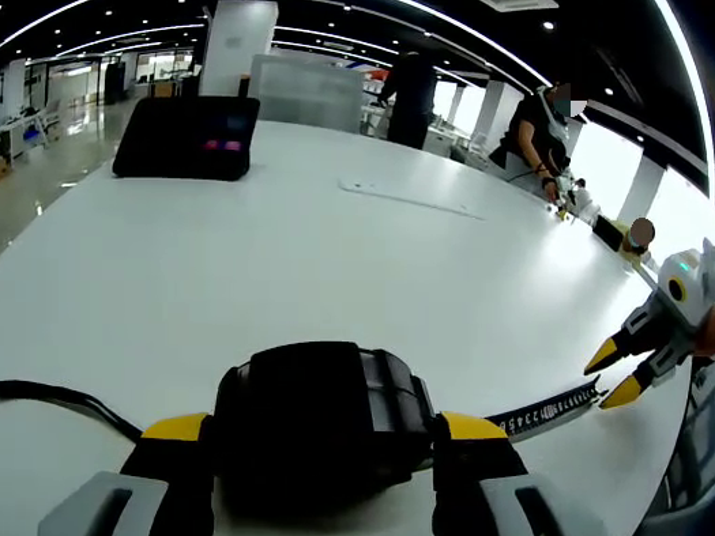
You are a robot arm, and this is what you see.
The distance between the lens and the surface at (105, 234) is 9 in.
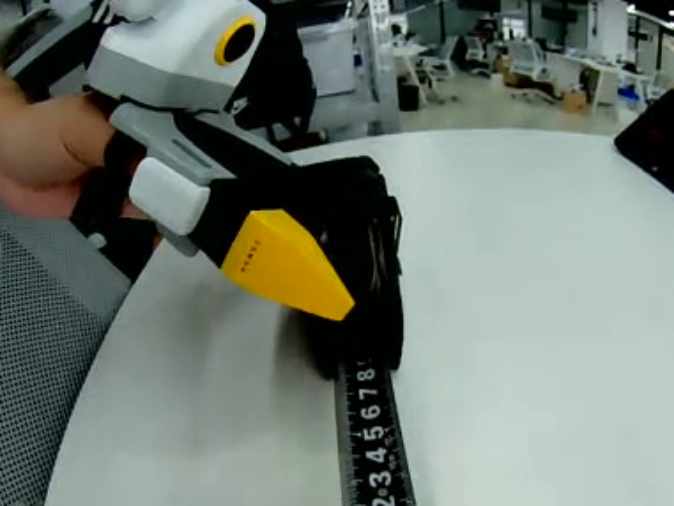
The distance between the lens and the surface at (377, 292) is 6 in.
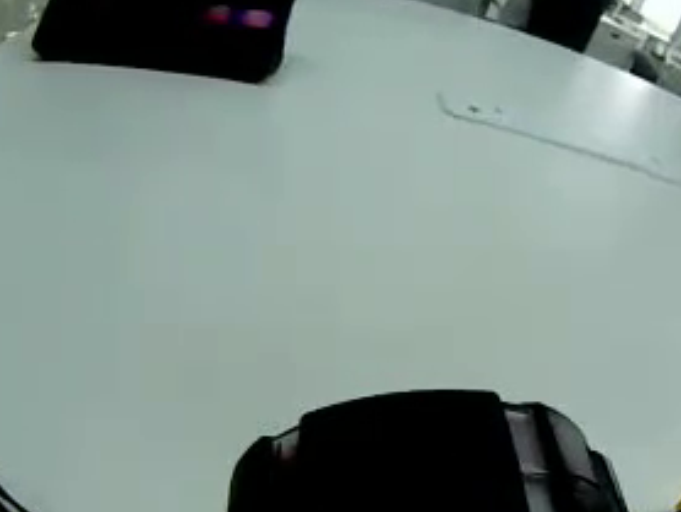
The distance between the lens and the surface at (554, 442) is 3 in.
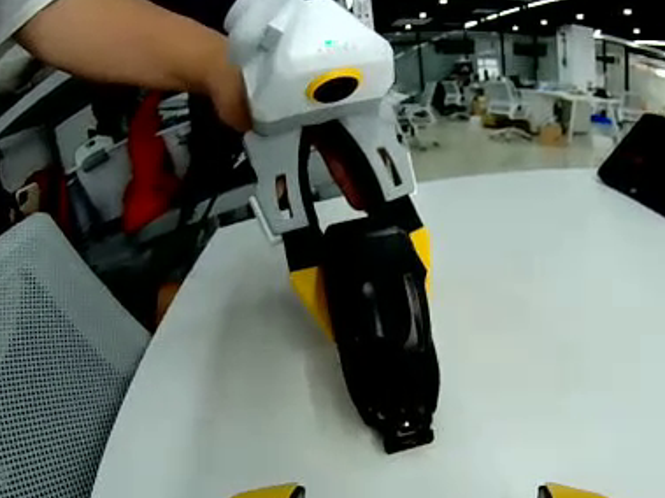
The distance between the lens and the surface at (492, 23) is 179 in.
